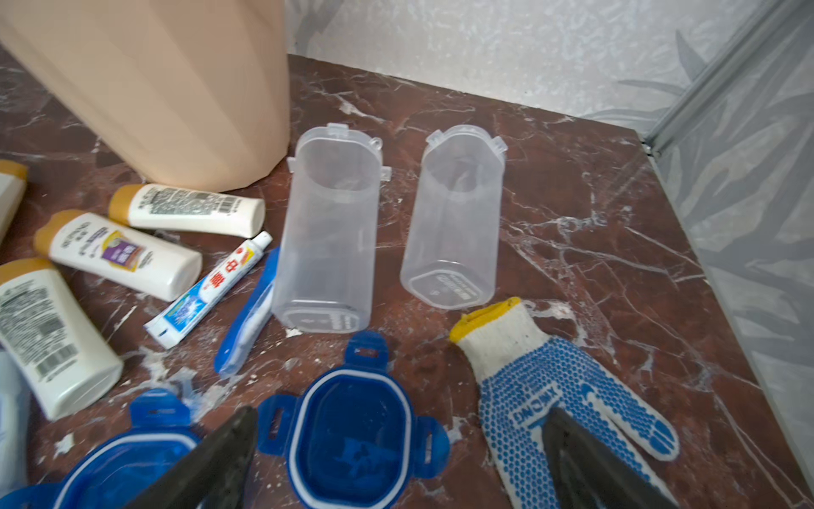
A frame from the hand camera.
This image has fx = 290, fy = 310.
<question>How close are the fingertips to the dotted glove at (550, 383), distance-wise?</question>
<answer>18.4 centimetres.</answer>
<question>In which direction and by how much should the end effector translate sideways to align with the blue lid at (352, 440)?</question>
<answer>Left 3.1 centimetres.</answer>
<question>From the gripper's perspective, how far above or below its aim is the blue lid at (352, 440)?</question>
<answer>Down 10.5 centimetres.</answer>
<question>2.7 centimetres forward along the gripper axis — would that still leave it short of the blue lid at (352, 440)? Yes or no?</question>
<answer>Yes.</answer>
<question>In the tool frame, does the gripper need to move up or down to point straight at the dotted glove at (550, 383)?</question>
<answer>Down.</answer>
